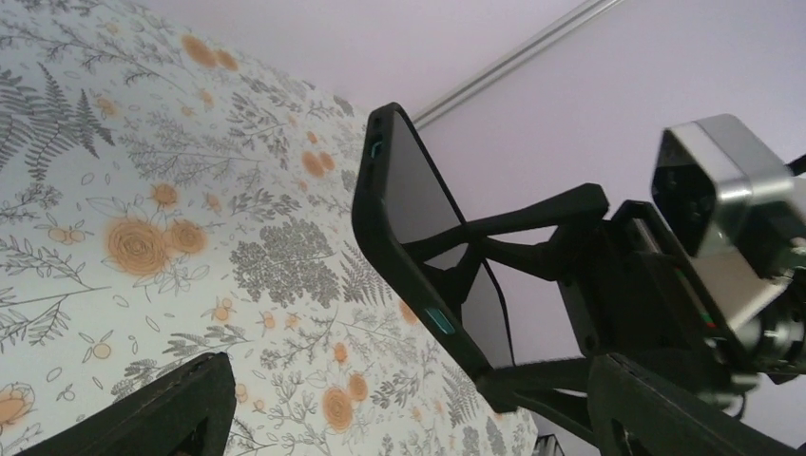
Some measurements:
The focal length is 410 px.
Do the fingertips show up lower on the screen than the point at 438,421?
No

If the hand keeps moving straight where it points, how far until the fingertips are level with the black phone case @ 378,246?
Approximately 3.4 cm

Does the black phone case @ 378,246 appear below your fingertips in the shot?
No

